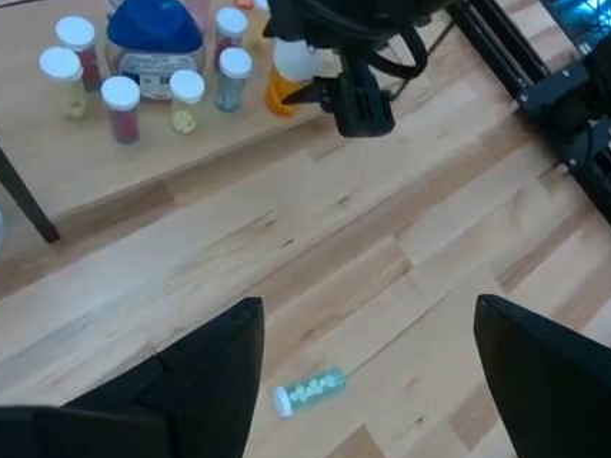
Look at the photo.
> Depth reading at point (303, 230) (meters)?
around 0.476 m
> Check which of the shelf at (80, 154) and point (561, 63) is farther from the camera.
point (561, 63)
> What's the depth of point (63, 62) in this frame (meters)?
around 0.346 m
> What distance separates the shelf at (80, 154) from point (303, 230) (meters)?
around 0.212 m
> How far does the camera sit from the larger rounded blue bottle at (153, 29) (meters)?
around 0.352 m
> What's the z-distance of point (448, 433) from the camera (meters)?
around 0.444 m
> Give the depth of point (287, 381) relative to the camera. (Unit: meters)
around 0.419 m
